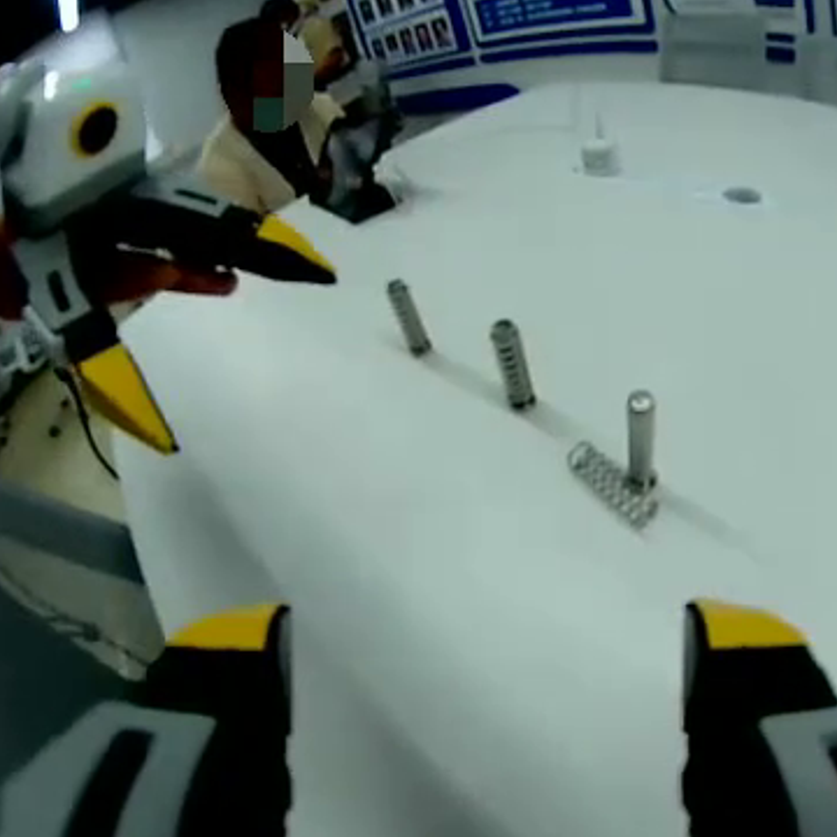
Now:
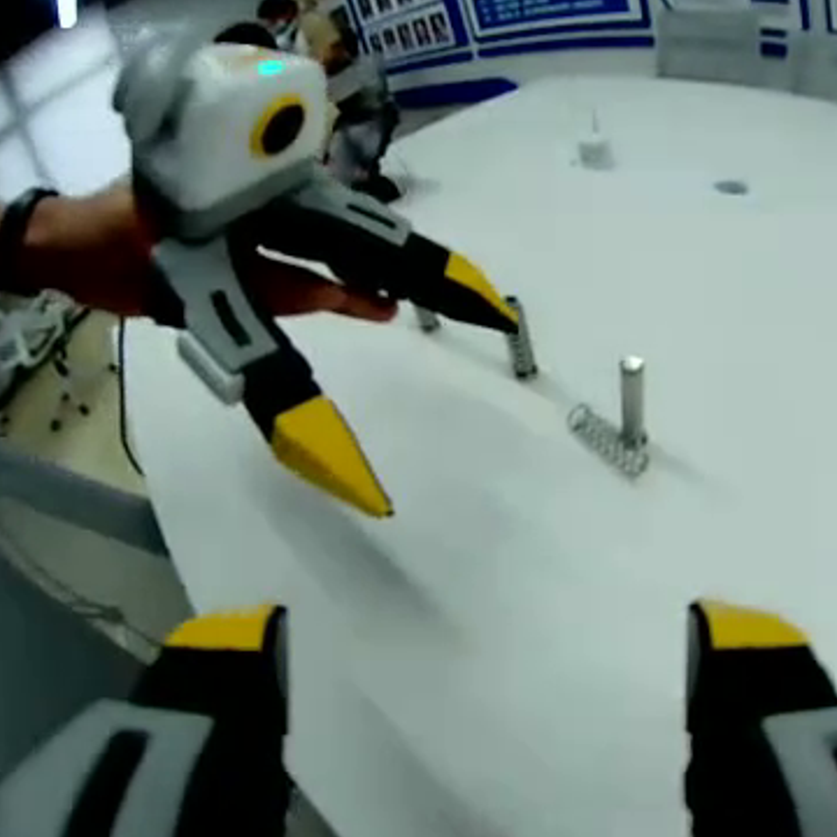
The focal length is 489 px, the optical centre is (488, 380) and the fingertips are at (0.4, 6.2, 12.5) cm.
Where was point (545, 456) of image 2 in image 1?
[542, 491]
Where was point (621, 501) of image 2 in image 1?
[626, 546]
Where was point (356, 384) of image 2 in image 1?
[347, 411]
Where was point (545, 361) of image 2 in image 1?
[543, 391]
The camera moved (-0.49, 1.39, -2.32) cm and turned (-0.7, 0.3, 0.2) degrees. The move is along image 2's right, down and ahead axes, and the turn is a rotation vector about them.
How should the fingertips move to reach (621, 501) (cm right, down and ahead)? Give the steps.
Match in image 1: (626, 546)
Lens distortion: too large to triangulate
Depth by eye ≈ 23.3 cm
Right of the camera ≈ 6.6 cm
Down from the camera ≈ 6.0 cm
Offset = (right, down, depth) - fingertips = (6.6, 6.0, 23.3) - (0.4, 6.2, 12.5) = (6.2, -0.2, 10.8) cm
Between the fingers? no
